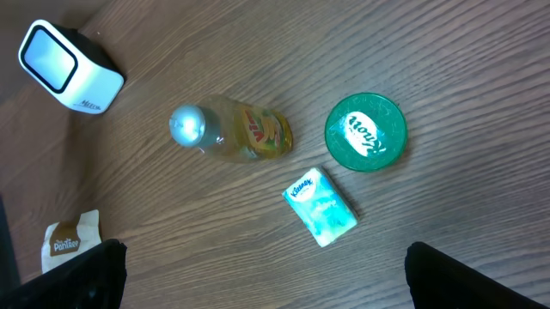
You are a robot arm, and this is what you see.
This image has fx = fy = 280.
Input: From the camera's angle, does the bottle at column 239, row 132 head right if it's pushed away from the lid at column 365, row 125?
Output: no
Input: A bar sliding in from the left side of the image would reach which one last, the bottle at column 239, row 132 or the lid?
Output: the lid
Input: Suppose the picture is drawn on a screen starting at its bottom row. Which shows up first, the packet at column 321, row 209 or the lid?
Output: the packet
